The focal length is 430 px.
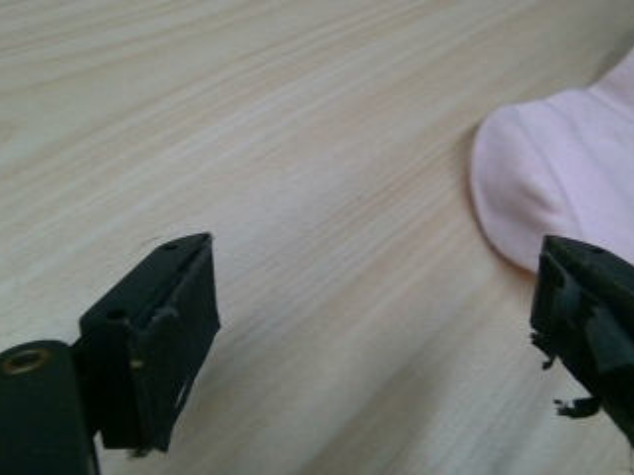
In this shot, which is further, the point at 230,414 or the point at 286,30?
the point at 286,30

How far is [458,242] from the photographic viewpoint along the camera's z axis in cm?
14.4

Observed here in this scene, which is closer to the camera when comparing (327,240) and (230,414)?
(230,414)

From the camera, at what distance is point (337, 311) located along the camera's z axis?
4.92 inches

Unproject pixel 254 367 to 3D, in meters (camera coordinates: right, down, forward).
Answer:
(-0.016, 0.034, 0.114)

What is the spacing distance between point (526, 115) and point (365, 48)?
0.245ft

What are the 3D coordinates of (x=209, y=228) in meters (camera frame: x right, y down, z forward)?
(-0.032, -0.003, 0.132)

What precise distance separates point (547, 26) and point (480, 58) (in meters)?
0.061

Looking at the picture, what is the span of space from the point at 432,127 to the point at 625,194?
0.084 meters

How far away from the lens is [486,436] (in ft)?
0.372

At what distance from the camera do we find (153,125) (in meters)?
0.147

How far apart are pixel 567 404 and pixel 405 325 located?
0.052m

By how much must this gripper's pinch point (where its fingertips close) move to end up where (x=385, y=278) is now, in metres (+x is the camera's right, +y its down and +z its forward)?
(0.006, 0.005, 0.020)

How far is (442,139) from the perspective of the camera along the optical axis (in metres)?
0.167

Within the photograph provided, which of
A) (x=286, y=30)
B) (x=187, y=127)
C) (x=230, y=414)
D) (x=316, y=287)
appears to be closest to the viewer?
(x=230, y=414)

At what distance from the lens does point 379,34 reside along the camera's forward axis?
0.195 m

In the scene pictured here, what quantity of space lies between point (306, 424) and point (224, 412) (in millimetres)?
20

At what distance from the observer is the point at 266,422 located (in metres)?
0.107

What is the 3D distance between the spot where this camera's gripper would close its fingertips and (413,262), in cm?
2.9

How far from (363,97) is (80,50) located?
106 mm

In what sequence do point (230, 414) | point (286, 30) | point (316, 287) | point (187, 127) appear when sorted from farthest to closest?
point (286, 30) > point (187, 127) > point (316, 287) > point (230, 414)

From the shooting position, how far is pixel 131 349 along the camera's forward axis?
6.5 centimetres

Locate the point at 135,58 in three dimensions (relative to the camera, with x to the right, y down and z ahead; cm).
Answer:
(-6.7, -6.7, 16.2)

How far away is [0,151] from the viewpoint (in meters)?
0.133

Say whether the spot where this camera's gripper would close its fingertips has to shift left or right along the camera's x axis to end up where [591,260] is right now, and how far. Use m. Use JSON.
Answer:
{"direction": "right", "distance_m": 0.036}

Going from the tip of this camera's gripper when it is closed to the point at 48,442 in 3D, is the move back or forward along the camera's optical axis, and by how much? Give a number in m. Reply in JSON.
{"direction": "back", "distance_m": 0.062}
